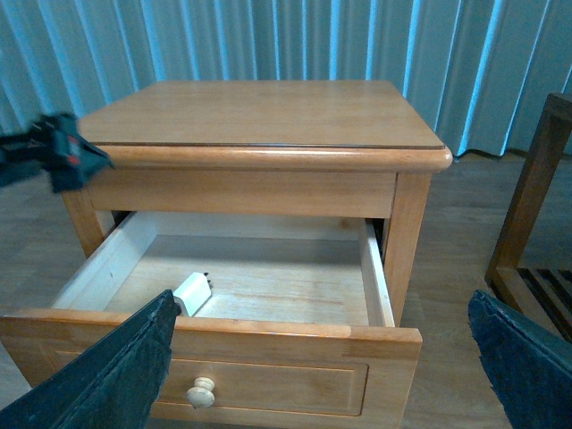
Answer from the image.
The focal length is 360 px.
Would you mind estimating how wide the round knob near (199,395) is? Looks like 0.8 inches.
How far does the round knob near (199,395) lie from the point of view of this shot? About 11.8 inches.
